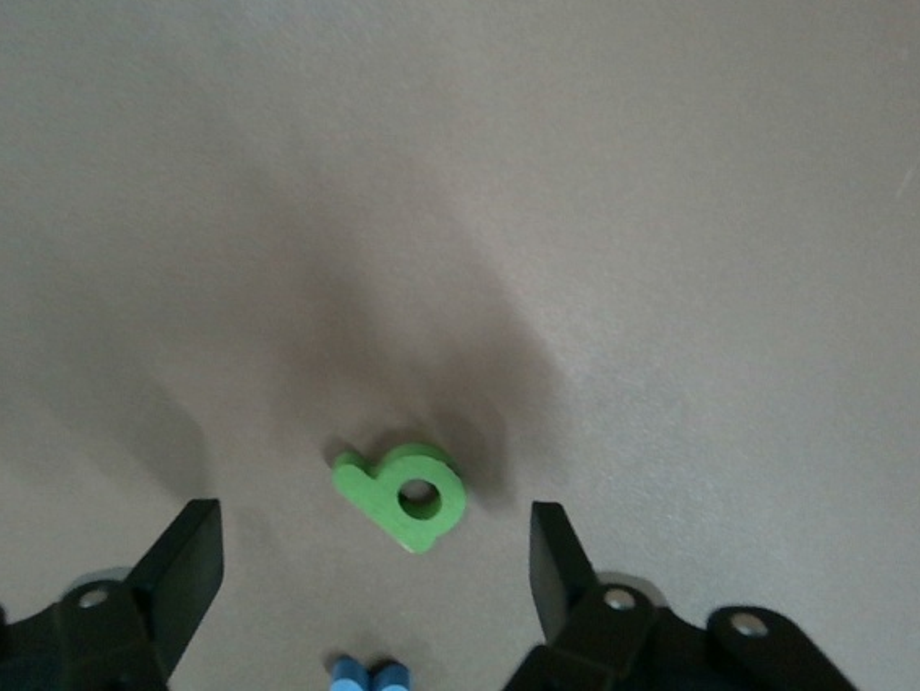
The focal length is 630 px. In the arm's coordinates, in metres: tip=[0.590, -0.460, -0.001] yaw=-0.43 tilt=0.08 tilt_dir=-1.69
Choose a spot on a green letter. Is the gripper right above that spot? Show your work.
Green letter: pixel (405, 493)
Spot straight below the gripper: (375, 538)
Offset right in the image ~ 0.009 m
Offset up in the image ~ 0.014 m
Image right, in the arm's axes = (cos(yaw), sin(yaw)) = (cos(-0.43), sin(-0.43)) = (0.909, -0.417)
Image up, in the arm's axes = (-sin(yaw), cos(yaw)) = (0.417, 0.909)
Move = offset right * image right + offset up * image up = 0.009 * (0.909, -0.417) + 0.014 * (0.417, 0.909) = (0.014, 0.009) m
Goal = tip + move = (0.590, -0.460) + (0.014, 0.009) = (0.604, -0.451) m
Distance to move = sqrt(0.014**2 + 0.009**2) = 0.017 m
Lined up (within 0.02 m)? 0.017 < 0.02, so yes
